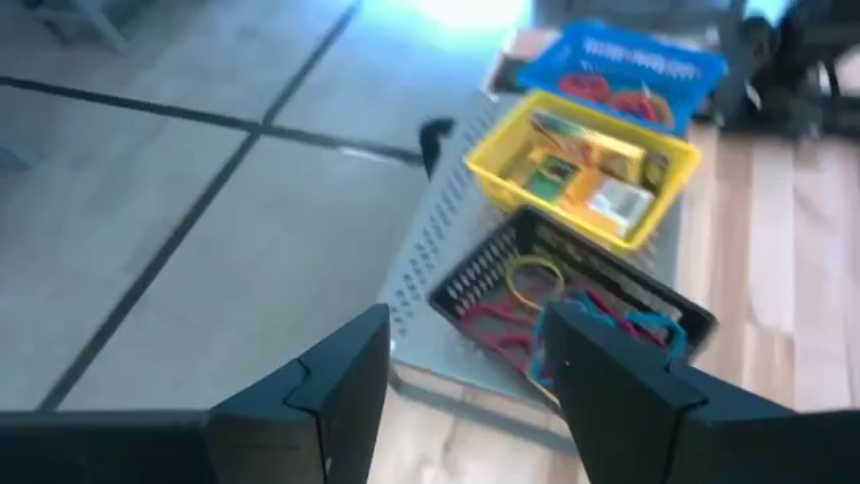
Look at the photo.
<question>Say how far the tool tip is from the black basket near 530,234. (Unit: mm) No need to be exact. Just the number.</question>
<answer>255</answer>
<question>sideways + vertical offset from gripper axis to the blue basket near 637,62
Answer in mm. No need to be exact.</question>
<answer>right: 194; up: 81</answer>
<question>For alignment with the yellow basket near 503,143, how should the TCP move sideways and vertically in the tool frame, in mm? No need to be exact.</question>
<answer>right: 51; up: 9</answer>
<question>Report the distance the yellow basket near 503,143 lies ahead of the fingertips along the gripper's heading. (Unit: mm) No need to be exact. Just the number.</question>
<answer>298</answer>
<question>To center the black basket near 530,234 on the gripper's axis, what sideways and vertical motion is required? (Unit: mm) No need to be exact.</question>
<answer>right: 68; down: 56</answer>
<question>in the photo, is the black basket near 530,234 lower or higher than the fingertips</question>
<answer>higher</answer>
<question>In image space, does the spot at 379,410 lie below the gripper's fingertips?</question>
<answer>yes</answer>
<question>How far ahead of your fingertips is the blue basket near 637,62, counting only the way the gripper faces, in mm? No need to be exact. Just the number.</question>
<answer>373</answer>
